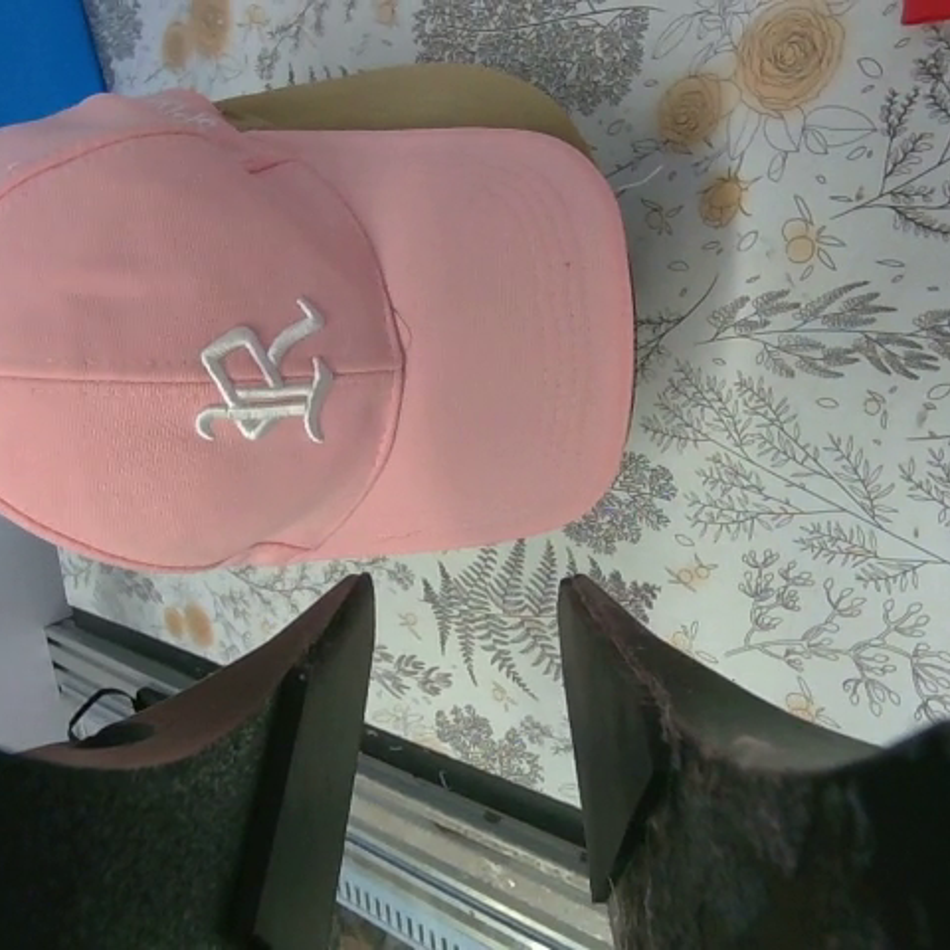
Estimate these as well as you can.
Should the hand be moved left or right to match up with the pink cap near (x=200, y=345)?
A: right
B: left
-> B
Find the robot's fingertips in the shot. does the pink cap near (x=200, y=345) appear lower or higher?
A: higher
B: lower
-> A
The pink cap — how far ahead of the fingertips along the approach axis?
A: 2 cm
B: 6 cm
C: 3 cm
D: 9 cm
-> D
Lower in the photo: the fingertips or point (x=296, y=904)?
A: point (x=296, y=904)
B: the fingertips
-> A
